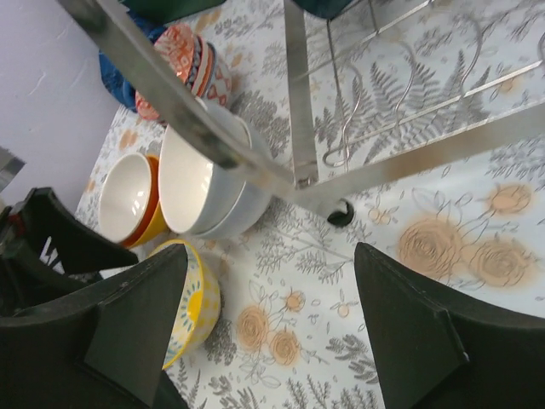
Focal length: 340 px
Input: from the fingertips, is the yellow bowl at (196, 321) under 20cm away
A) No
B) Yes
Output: B
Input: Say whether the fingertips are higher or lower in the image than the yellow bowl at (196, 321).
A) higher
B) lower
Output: A
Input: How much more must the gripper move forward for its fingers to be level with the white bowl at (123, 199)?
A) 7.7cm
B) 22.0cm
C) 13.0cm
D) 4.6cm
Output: B
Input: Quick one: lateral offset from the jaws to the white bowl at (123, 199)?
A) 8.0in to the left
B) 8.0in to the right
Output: A
